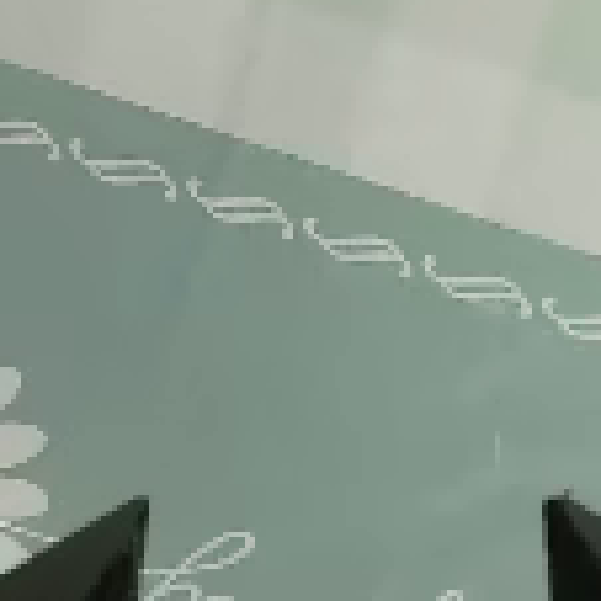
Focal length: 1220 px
- Say whether point x=279, y=396 is located less than 0.5 meters from the camera that shot this. True or false?
- True
- Can you tell how far point x=428, y=438 is from the camera (m)? Tell me briefly.
- Somewhere near 0.357 meters.
- Are the camera and point x=178, y=364 separated by more than 0.2 meters? True or false?
- True
- depth of point x=188, y=167
I need it in m. Tell me briefly.
- It's about 0.344 meters away.
- Distance of point x=183, y=343 from the lens (m)? Tell me briefly.
- Maybe 0.358 meters.
- Give me the range from the camera to point x=321, y=465. I need it in m. Tell me briefly.
- That's 0.363 meters.
- how far away is point x=577, y=454 from point x=428, y=438
I need it in m. Tell me briefly.
- My estimate is 0.043 meters.
- In this picture, how far from the camera is point x=577, y=454 (m)? Tell me briefly.
- The camera is 0.353 meters from point x=577, y=454.
